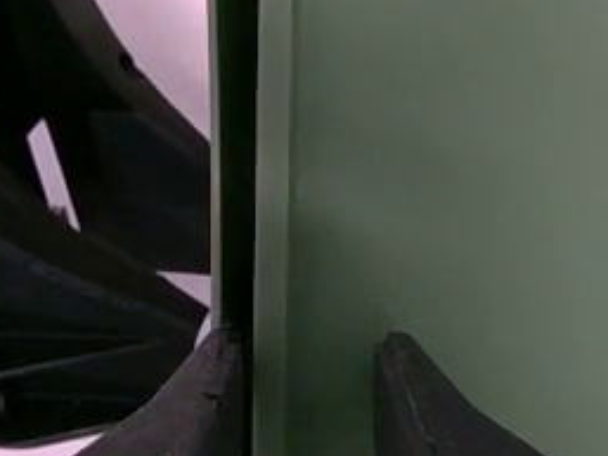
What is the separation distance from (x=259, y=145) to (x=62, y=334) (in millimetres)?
104

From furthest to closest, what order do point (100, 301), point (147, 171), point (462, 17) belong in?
point (147, 171) > point (100, 301) > point (462, 17)

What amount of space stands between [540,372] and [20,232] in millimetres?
119

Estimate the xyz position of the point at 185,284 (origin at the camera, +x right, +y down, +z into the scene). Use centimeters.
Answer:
(-3.9, 1.9, 30.8)

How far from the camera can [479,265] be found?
0.14m

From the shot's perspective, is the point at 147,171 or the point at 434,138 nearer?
the point at 434,138

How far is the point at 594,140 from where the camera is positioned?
0.462 feet

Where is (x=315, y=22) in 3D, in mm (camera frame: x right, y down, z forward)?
(2, -32, 143)

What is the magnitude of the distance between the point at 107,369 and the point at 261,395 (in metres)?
0.09

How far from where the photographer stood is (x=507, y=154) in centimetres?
14.2

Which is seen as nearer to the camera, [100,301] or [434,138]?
[434,138]

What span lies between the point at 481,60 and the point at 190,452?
0.08 m

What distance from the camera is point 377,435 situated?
0.466ft

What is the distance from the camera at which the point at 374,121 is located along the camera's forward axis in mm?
144

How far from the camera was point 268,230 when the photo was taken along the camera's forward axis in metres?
0.14

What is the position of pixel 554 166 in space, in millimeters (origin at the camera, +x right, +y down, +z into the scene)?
(38, -9, 142)

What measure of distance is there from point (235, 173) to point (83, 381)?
0.10m

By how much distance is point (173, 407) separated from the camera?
10.8 centimetres

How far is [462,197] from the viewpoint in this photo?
5.64 inches

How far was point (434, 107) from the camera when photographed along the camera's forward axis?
0.469ft

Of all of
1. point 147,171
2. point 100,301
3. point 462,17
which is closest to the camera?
point 462,17

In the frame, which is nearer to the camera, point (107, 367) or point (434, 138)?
point (434, 138)
